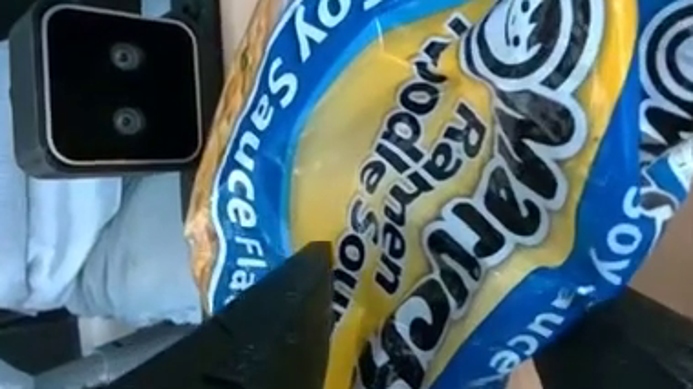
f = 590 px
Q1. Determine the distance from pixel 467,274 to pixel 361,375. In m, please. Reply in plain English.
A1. Just about 0.026 metres.

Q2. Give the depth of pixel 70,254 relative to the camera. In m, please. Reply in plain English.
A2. About 0.619 metres from the camera.

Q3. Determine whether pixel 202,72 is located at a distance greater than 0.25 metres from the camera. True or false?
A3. False.

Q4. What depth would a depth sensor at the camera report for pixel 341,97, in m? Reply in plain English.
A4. 0.093 metres from the camera.

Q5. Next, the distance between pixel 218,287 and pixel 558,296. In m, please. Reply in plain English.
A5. It's about 0.064 metres.

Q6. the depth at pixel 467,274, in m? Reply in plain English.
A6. I'd say 0.077 metres.

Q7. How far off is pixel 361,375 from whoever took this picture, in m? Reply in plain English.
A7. Around 0.092 metres.

